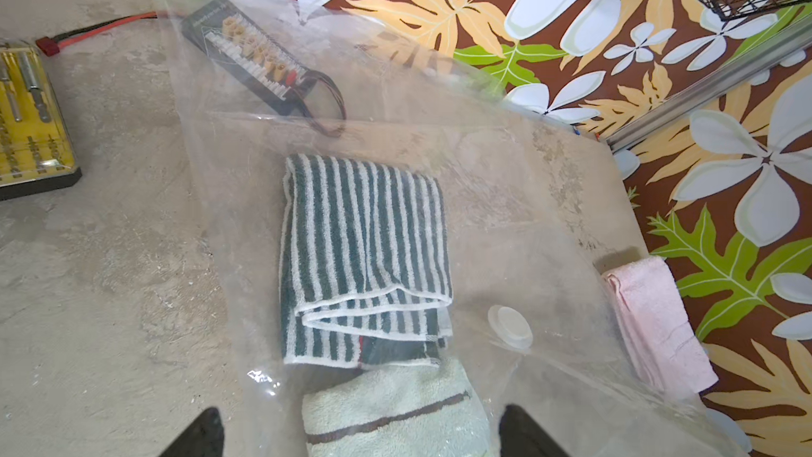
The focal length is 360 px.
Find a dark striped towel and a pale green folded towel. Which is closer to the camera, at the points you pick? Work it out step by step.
Dark striped towel: at (359, 242), depth ~ 34.8 cm
Pale green folded towel: at (390, 441), depth ~ 29.7 cm
Compare the depths: 29.7 < 34.8
Closer: pale green folded towel
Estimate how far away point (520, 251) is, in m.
0.51
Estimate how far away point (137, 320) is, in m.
0.28
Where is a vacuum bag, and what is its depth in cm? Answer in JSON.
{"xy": [523, 200], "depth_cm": 56.0}
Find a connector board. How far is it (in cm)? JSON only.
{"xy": [253, 59], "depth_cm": 40.2}
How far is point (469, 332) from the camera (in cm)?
42.1
